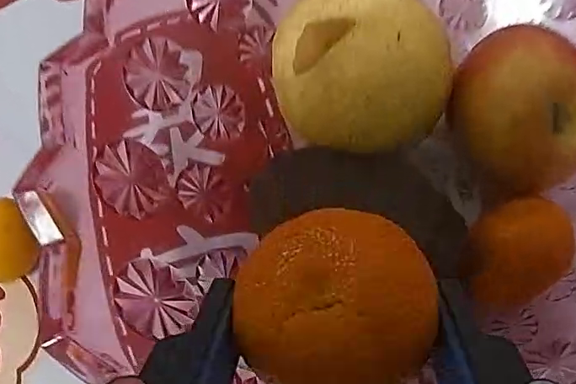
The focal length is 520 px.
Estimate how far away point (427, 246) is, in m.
0.15
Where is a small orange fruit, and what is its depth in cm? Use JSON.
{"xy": [337, 293], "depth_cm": 9.5}
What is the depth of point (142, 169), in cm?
17.0
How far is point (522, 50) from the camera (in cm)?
17.1
